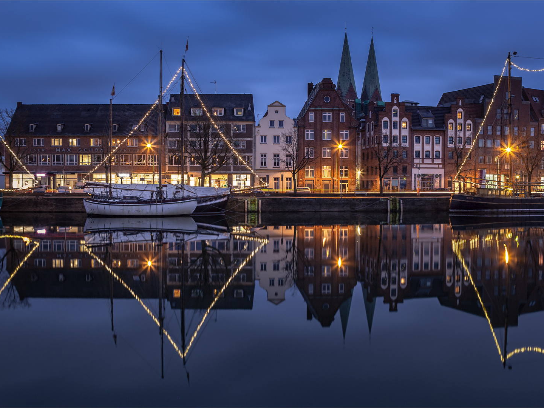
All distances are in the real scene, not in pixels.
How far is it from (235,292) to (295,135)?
59.0 meters

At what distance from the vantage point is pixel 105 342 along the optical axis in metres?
10.4

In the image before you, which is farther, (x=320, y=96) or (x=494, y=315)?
(x=320, y=96)

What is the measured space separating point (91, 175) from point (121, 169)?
392 cm

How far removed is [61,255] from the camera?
21753 millimetres

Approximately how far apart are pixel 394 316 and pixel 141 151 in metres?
64.8

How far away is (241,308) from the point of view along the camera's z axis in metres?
13.1

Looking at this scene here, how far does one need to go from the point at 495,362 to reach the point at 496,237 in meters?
21.5

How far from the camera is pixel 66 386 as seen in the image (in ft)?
27.3

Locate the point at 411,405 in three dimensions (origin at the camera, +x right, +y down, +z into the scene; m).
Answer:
(1.95, 2.81, 7.57)

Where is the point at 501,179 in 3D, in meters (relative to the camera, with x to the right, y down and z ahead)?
(30.92, -3.34, 72.94)

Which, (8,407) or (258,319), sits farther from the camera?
(258,319)

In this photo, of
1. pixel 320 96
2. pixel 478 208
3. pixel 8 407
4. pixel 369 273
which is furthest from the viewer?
pixel 320 96

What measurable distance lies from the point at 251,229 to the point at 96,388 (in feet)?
87.9

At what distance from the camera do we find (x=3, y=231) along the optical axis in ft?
108

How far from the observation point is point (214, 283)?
1617 cm

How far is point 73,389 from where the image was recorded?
26.9 feet

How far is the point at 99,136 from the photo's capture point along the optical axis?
7337 centimetres

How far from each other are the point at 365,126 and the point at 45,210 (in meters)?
44.7

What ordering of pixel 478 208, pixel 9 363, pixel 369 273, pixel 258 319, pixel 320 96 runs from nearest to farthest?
pixel 9 363 < pixel 258 319 < pixel 369 273 < pixel 478 208 < pixel 320 96

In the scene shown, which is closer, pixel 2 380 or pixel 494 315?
pixel 2 380

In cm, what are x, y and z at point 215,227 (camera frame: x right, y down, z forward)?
(-368, 156, 3595)

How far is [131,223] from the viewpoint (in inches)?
1576
